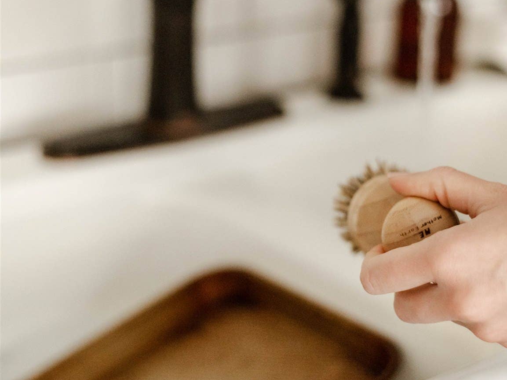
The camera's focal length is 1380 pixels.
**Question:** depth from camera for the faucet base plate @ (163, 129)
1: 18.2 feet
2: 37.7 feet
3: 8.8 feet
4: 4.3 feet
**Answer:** 4

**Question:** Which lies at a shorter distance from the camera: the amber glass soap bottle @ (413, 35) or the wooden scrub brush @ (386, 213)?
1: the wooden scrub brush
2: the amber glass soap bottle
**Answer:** 1

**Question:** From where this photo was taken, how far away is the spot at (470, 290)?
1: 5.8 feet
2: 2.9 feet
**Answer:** 2

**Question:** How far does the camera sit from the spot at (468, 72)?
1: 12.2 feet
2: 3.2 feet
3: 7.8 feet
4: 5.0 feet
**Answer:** 4

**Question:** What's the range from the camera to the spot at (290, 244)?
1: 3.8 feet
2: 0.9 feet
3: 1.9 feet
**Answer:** 1

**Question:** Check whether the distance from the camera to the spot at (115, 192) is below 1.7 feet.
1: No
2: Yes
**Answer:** 1

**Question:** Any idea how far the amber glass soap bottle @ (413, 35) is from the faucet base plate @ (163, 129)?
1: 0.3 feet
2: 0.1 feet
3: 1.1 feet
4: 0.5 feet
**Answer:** 3

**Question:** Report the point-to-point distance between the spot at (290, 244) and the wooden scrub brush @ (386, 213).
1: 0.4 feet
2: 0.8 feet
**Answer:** 2

